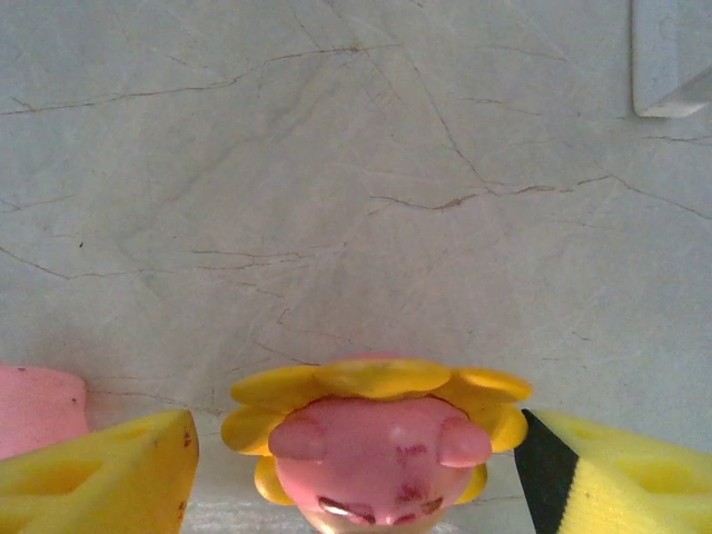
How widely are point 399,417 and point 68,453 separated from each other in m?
0.055

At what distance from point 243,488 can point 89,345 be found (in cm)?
5.9

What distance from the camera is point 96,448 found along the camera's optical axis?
0.072 meters

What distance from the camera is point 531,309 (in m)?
0.122

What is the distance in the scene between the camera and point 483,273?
4.83 inches

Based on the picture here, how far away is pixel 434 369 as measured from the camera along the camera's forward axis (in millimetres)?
76

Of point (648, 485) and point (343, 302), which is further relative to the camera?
point (343, 302)

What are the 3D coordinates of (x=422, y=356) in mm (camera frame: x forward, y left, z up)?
(121, -20, -24)

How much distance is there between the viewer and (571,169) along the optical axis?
124mm

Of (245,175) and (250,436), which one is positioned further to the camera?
(245,175)

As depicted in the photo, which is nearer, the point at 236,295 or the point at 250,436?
the point at 250,436

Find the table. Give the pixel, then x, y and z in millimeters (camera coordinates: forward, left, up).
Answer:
[335,167], at (125, 4, 29)

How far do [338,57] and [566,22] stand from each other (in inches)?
2.68

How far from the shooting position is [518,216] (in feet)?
0.406

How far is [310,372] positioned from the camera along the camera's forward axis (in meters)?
0.078

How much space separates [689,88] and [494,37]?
5.2 centimetres

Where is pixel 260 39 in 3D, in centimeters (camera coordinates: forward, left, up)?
(12.8, 2.6, 6.7)

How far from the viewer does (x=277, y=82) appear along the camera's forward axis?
127mm
